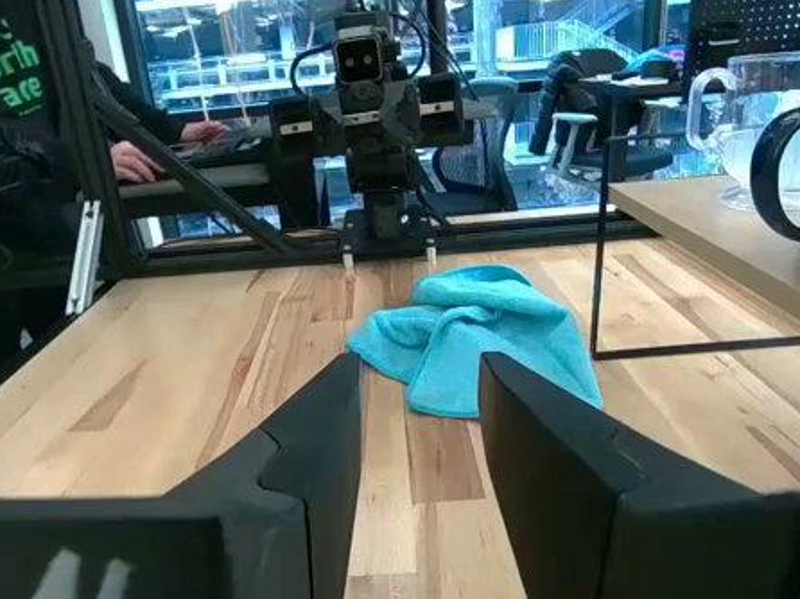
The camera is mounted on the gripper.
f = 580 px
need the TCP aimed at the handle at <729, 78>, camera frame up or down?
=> up
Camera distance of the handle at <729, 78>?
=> approximately 32.4 cm
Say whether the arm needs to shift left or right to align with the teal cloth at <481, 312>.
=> right
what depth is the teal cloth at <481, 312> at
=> approximately 51.7 cm
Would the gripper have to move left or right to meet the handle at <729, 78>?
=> right
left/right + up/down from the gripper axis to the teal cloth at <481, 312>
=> right 8.6 cm, down 15.6 cm
